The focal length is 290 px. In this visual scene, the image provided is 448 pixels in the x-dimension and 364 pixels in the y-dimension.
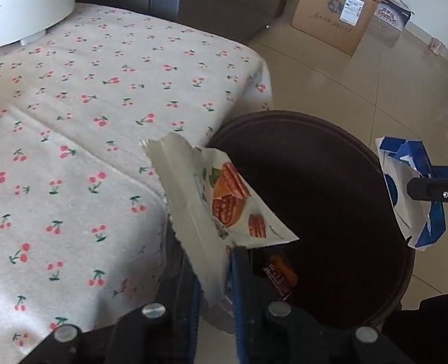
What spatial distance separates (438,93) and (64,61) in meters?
1.786

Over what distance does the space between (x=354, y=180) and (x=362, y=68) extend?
3.294 feet

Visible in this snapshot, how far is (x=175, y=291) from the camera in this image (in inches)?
3.40

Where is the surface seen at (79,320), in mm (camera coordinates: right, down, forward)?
(-87, 84, 142)

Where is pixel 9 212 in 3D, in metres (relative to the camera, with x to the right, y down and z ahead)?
(-0.158, 0.022, 0.166)

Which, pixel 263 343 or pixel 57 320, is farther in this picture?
pixel 57 320

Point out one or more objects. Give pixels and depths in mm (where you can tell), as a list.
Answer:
- pot [9, 4]: 237 mm
- tablecloth [79, 88]: 257 mm
- snack bag [210, 214]

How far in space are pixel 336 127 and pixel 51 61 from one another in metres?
0.367

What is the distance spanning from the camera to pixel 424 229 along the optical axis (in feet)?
0.633

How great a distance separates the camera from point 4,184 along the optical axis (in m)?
0.178

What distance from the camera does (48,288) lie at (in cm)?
14.4

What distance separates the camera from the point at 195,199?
4.38 inches

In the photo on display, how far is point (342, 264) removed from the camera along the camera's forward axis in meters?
0.392

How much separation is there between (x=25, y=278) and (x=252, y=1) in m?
0.899

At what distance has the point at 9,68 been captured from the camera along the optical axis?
0.870 ft

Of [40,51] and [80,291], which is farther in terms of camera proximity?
[40,51]

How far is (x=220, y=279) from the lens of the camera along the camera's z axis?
10.1cm

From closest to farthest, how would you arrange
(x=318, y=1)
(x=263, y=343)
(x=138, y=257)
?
1. (x=263, y=343)
2. (x=138, y=257)
3. (x=318, y=1)
